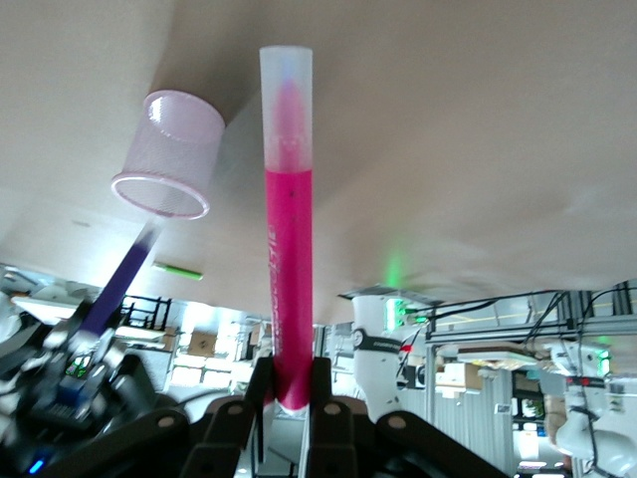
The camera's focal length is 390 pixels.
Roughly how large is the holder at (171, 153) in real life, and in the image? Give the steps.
Physical span ≈ 12.8 cm
Edge pixels: (156, 213), (186, 93)
Span in pixels = sqrt((186 - 156)^2 + (213 - 93)^2) = 124 px
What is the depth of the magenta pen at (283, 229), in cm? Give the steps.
Physical span ≈ 1.5 cm
Edge pixels: (266, 230), (311, 228)
Span in pixels = sqrt((311 - 266)^2 + (230 - 228)^2) = 45 px
Depth = focal length * physical span / span in pixels = 390 * 1.5 / 45 = 13.0 cm
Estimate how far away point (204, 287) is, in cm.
119.2
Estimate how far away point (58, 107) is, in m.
0.407
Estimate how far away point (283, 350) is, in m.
0.141
